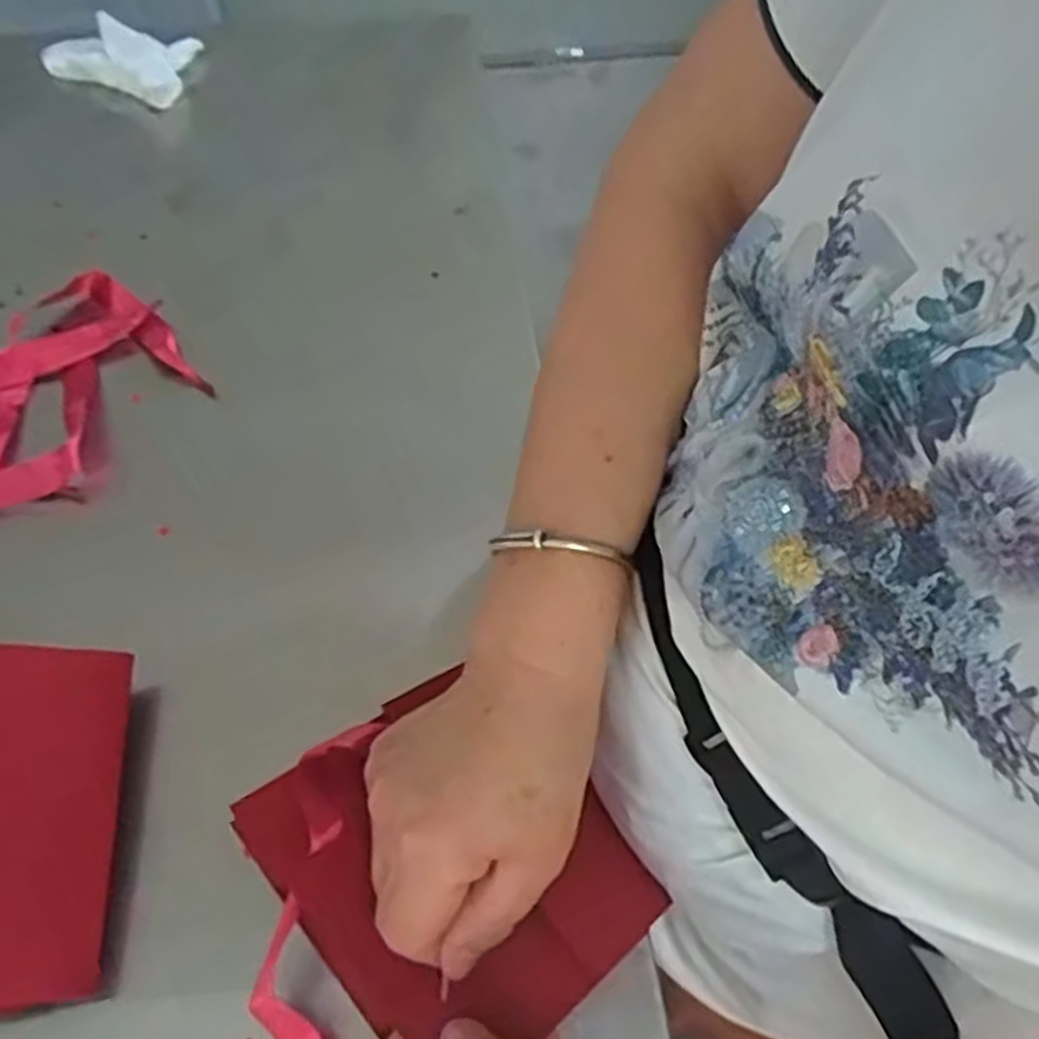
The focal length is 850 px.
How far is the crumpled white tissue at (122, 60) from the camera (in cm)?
64.2
